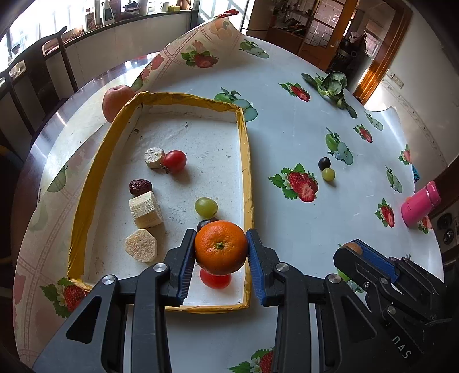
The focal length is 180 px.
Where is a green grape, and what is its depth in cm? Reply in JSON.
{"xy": [206, 207], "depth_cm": 19.7}
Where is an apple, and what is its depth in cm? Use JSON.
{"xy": [117, 98], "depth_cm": 23.0}
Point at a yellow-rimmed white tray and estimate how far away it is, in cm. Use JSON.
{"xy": [246, 161], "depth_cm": 22.5}
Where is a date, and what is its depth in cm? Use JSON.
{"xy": [140, 186], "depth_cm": 19.8}
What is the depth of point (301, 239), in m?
0.219
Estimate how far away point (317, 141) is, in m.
0.323
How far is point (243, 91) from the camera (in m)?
0.337
